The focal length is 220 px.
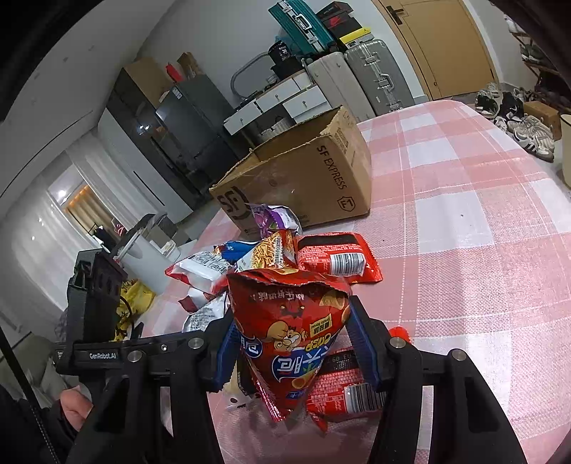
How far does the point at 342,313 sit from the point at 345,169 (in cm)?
16.5

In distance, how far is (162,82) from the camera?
6.125 feet

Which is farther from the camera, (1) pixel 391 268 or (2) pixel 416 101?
(2) pixel 416 101

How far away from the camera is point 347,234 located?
0.702 ft

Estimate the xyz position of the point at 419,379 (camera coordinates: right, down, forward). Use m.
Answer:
(0.042, 0.044, 0.055)

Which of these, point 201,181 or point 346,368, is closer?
point 346,368

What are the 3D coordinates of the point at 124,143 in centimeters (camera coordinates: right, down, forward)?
(-276.7, -167.5, 242.6)

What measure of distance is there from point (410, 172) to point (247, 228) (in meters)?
0.27

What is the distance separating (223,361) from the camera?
2.89 inches

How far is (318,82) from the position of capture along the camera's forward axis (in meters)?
1.48

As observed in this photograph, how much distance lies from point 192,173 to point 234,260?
3.03 metres

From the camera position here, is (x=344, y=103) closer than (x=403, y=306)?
No

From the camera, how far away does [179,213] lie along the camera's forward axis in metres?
3.38

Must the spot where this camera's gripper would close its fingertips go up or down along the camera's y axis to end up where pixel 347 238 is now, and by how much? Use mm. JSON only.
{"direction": "up", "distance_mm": 45}

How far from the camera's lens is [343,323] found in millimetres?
108

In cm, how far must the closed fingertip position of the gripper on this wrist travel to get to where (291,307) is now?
3.6

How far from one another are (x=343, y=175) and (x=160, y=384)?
234 mm

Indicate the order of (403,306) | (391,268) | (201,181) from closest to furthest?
(403,306) → (391,268) → (201,181)

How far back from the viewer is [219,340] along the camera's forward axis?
8.1 cm

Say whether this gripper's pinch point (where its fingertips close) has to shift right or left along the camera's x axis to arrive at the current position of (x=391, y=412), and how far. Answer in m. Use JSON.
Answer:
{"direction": "right", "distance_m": 0.027}

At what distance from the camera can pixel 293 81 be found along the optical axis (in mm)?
1539

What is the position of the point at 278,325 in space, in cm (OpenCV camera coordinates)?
(-0.8, 3.4, 9.2)

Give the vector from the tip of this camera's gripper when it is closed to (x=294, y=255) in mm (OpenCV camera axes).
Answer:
(-3, -28, 90)

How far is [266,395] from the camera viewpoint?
10.8 cm

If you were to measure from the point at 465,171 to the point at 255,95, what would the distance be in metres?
2.22

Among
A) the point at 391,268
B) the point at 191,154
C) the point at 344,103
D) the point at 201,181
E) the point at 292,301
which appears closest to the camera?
the point at 292,301

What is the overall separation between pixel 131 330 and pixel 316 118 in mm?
1046
